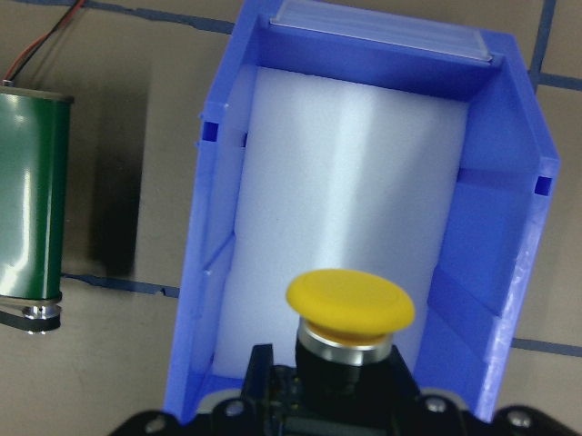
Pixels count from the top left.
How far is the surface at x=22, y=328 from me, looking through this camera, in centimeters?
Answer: 32.3 cm.
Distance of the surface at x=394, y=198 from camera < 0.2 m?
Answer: No.
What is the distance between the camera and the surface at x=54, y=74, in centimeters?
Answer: 36.6 cm.
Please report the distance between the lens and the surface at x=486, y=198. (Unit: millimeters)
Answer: 298 mm.
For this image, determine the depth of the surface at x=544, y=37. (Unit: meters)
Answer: 0.358 m.
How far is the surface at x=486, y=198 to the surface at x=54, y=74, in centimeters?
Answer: 36.7 cm.
